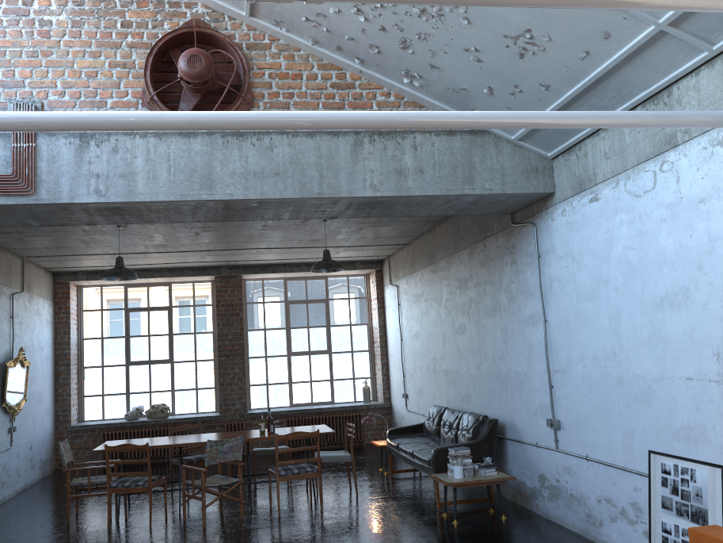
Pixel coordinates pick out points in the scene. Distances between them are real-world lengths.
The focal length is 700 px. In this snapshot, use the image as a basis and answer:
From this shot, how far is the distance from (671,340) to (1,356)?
950 centimetres

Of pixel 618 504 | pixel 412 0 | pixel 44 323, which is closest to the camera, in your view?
pixel 412 0

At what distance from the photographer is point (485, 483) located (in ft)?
25.5

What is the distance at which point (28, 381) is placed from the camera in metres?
12.1

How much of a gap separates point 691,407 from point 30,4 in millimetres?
6780

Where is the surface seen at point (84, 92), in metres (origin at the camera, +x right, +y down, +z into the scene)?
(-2.64, -1.70, 6.60)

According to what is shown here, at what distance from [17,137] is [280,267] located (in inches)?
346

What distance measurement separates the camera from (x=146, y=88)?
21.8ft

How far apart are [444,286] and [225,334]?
5586 mm

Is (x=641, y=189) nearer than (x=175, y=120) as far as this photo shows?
No

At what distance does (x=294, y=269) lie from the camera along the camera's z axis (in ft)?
49.1

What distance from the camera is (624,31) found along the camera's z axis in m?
4.98

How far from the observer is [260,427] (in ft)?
31.9

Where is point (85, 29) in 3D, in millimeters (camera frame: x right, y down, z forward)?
(-2663, -2327, 6676)

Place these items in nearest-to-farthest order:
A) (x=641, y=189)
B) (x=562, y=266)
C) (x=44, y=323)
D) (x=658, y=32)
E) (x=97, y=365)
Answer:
(x=658, y=32)
(x=641, y=189)
(x=562, y=266)
(x=44, y=323)
(x=97, y=365)

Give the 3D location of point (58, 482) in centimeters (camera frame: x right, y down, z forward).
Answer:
(-528, 367, 1216)

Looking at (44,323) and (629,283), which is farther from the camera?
(44,323)

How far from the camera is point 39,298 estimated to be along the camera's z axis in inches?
510

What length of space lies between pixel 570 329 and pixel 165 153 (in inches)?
170

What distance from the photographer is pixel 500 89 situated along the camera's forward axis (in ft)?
21.0

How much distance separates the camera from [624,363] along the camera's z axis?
6.14 m

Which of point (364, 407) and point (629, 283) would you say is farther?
point (364, 407)

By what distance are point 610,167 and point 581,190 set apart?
0.54m
